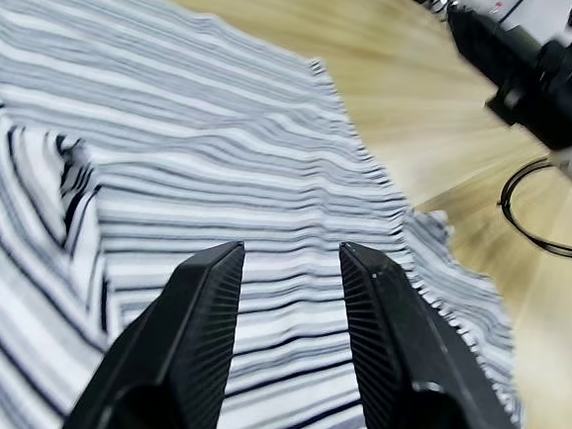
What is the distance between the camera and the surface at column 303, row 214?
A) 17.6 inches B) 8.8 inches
B
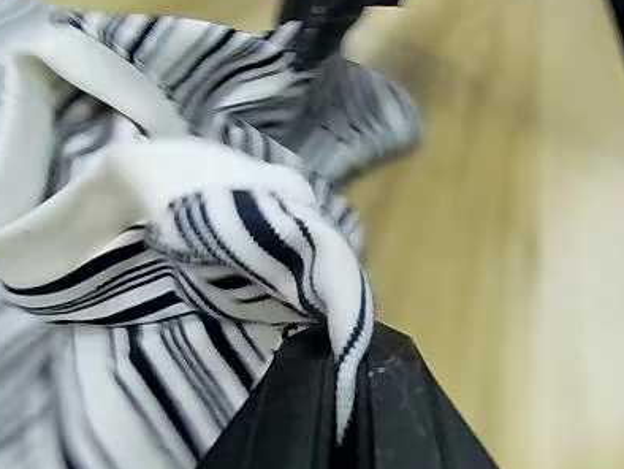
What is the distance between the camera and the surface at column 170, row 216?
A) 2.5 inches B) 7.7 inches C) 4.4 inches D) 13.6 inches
C
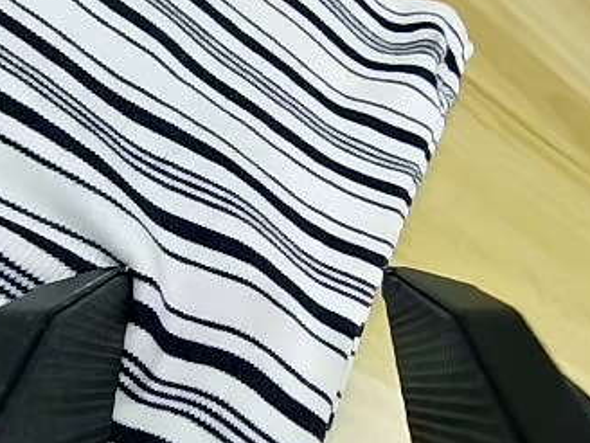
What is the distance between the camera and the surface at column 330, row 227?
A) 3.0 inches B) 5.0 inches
B
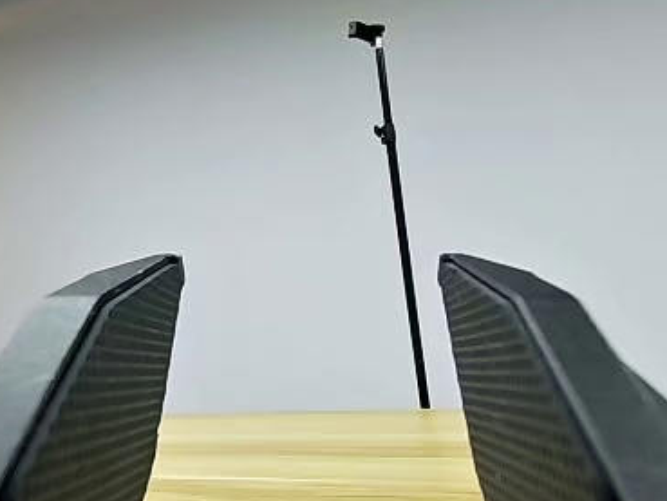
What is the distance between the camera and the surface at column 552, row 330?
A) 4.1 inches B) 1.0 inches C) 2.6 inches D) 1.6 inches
C
